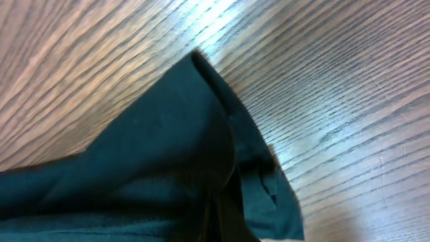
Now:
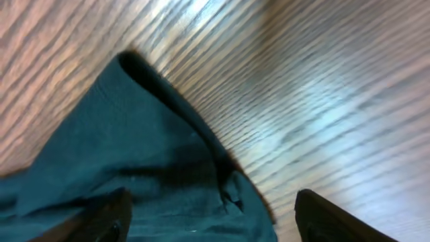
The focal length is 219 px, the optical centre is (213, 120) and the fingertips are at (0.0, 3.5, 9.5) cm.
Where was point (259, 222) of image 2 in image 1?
[290, 217]
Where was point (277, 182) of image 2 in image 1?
[309, 180]
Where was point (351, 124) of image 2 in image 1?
[386, 128]
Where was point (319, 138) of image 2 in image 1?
[355, 139]
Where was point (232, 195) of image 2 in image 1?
[271, 189]
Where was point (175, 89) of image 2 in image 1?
[231, 87]
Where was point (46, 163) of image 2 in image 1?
[98, 149]
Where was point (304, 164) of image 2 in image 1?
[338, 163]
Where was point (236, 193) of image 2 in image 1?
[275, 187]
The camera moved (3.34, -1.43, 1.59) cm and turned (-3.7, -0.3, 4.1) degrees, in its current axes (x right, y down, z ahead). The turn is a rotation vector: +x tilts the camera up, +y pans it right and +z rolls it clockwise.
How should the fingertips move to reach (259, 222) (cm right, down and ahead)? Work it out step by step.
Match in image 1: (290, 217)
Lens distortion: small
With the camera's turn undone = (290, 217) rotated by (3.7, 0.3, -4.1) degrees = (295, 195)
Parallax in x = 295 - 259 = 36 px
Pixels from centre = 295 - 213 = 82 px
Depth = (focal length × move right - pixels from centre × move ahead) / parallax = (219 × 3.34 - 82 × 1.59) / 36 = (731.46 - 130.38) / 36 = 601.08 / 36 = 16.7 cm
Right of the camera ≈ 3.6 cm
Down from the camera ≈ 7.9 cm
From the fingertips = (right, down, depth) - fingertips = (3.6, 7.9, 16.7) - (0.0, 3.5, 9.5) = (3.6, 4.4, 7.2) cm
Between the fingers? no
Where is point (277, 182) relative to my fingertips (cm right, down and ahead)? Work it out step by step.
Match in image 1: (309, 180)
Lens distortion: small
With the camera's turn undone = (309, 180) rotated by (3.7, 0.3, -4.1) degrees = (312, 158)
Parallax in x = 312 - 277 = 35 px
Pixels from centre = 312 - 213 = 99 px
Depth = (focal length × move right - pixels from centre × move ahead) / parallax = (219 × 3.34 - 99 × 1.59) / 35 = (731.46 - 157.41) / 35 = 574.05 / 35 = 16.4 cm
Right of the camera = (x - centre x) × depth / focal length = (277 - 213) × 16.4 / 219 = 4.8 cm
Down from the camera = (y - centre y) × depth / focal length = (182 - 120) × 16.4 / 219 = 4.6 cm
From the fingertips = (right, down, depth) - fingertips = (4.8, 4.6, 16.4) - (0.0, 3.5, 9.5) = (4.8, 1.1, 6.9) cm
Between the fingers? no
